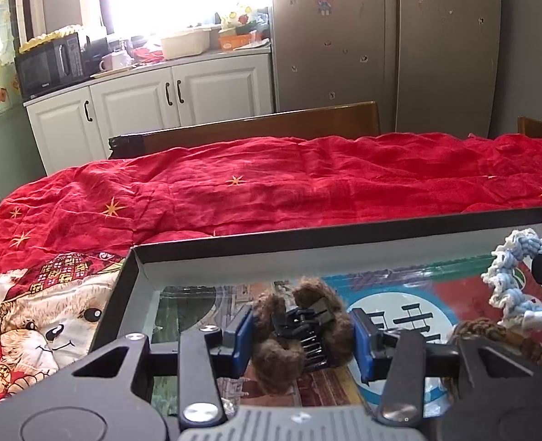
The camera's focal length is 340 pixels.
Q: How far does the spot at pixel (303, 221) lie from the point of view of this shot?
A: I'd say 28.9 cm.
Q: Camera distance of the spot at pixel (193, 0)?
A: I'd say 164.1 cm.
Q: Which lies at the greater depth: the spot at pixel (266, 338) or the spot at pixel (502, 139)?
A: It's the spot at pixel (502, 139).
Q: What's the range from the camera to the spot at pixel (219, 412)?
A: Depth: 6.1 cm.
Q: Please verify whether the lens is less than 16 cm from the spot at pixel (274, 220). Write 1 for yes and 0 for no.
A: 0
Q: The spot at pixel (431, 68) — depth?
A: Somewhere near 110.3 cm.
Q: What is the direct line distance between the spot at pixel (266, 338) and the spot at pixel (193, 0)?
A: Around 205.8 cm.
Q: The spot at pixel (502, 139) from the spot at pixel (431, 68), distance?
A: I'd say 87.2 cm.
